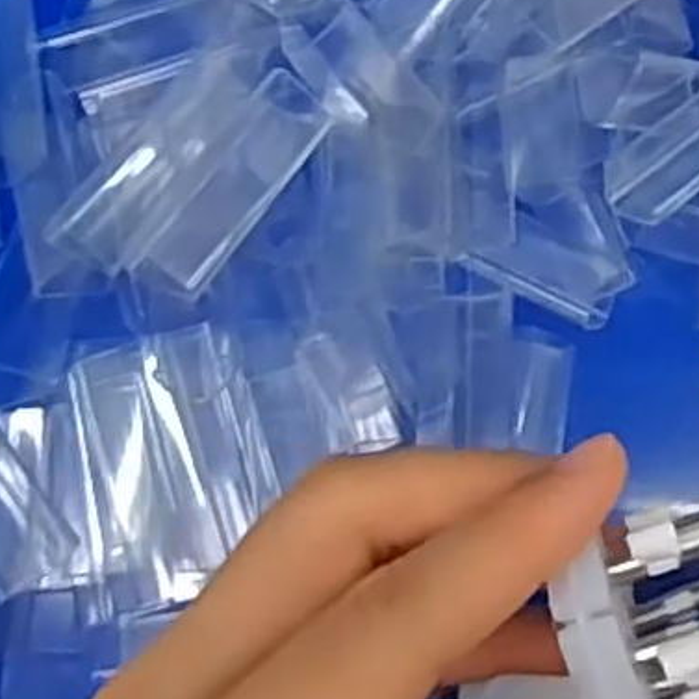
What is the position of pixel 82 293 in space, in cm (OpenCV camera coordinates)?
(-6.3, -1.5, 27.9)

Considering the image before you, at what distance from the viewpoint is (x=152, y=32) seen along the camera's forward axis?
1.012 ft

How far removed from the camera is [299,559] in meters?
0.188

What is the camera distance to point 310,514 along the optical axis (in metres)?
0.189

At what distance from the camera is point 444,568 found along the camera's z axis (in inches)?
6.72

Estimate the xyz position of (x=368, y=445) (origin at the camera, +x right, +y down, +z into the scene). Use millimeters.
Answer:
(5, 22, 278)

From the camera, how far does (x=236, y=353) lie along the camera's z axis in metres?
0.271

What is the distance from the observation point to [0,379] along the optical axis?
270 mm

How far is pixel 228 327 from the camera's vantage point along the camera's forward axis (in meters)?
0.270

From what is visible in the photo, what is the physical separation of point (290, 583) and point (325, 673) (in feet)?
0.075

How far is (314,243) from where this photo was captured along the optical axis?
0.268m

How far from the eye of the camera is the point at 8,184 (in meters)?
0.273

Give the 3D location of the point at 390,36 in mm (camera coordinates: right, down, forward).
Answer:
(10, -79, 275)
